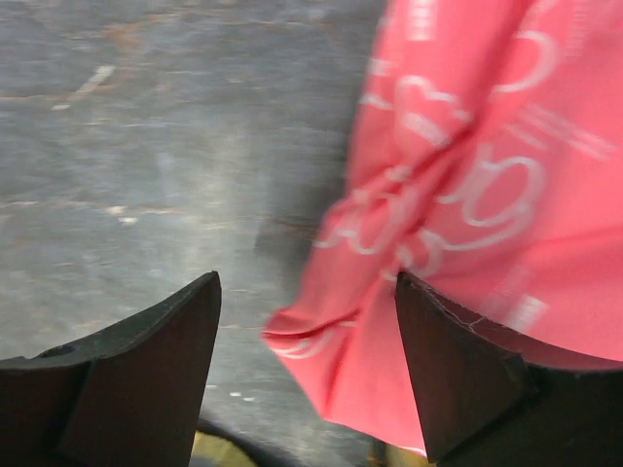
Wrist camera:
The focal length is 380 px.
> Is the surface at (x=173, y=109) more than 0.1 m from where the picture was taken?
Yes
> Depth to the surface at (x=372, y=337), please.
I'd say 0.148 m.
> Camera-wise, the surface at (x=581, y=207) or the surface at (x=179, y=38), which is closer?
The surface at (x=581, y=207) is in front.
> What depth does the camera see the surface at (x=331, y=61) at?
It's 0.142 m away.
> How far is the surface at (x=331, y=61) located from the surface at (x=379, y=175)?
Just about 0.048 m.
